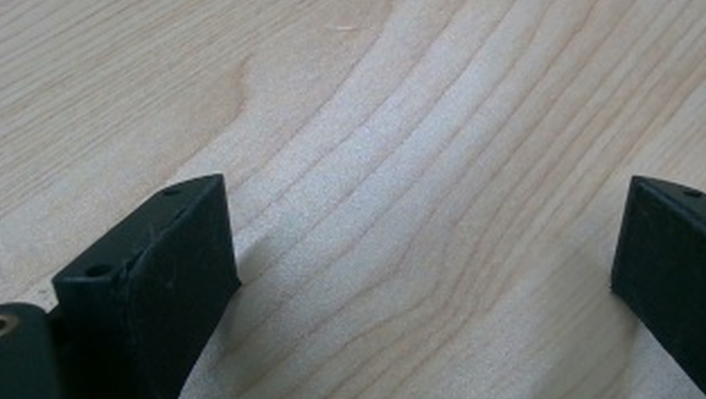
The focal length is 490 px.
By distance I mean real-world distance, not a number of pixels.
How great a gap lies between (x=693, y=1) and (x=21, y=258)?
0.586 feet

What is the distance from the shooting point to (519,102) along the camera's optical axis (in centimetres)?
11.9

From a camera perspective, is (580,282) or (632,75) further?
(632,75)

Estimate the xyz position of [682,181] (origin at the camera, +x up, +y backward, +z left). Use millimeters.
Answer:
(4, -107, -76)

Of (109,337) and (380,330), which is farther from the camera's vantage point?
(380,330)

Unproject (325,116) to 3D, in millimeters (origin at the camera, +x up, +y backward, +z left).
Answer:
(20, -120, 6)

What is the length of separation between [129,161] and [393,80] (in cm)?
6.5

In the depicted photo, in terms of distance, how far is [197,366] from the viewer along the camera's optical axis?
0.320 ft

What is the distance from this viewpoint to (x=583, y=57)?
12.3 cm

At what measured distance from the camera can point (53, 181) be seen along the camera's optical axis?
0.117 meters

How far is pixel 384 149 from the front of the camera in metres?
0.115

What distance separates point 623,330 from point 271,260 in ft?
0.244

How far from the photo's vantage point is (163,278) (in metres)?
0.066

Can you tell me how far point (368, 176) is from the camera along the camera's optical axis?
0.113 m

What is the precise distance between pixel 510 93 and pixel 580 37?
0.028 m

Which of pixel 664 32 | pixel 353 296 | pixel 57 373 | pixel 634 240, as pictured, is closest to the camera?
pixel 57 373

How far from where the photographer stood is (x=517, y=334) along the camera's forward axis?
3.75 inches

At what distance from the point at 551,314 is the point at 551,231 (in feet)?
0.061

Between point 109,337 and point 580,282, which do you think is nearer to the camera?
point 109,337

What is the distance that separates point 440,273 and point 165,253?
0.184 feet

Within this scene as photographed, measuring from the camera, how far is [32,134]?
0.123 metres

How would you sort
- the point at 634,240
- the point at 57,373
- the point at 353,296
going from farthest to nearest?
1. the point at 353,296
2. the point at 634,240
3. the point at 57,373

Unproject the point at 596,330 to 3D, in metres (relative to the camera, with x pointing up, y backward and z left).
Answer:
(-0.027, -0.094, -0.050)
